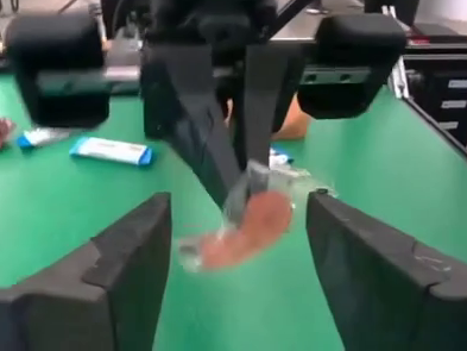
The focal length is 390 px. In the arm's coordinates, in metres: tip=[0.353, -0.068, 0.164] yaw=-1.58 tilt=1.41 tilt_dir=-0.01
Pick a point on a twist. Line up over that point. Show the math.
Twist: at (252, 224)
Spot straight below the gripper: below the image
Offset right in the image ≈ 0.008 m
Offset up in the image ≈ 0.019 m
Image right, in the arm's axes = (cos(yaw), sin(yaw)) = (cos(-1.58), sin(-1.58)) = (-0.009, -1.000)
Image up, in the arm's axes = (-sin(yaw), cos(yaw)) = (1.000, -0.009)
Move = offset right * image right + offset up * image up = 0.008 * (-0.009, -1.000) + 0.019 * (1.000, -0.009) = (0.019, -0.008) m
Goal = tip + move = (0.353, -0.068) + (0.019, -0.008) = (0.372, -0.076) m
Length of the move = sqrt(0.019^2 + (-0.008)^2) = 0.021 m
Lined up to begin with (within 0.02 m)? 0.021 >= 0.02, so no
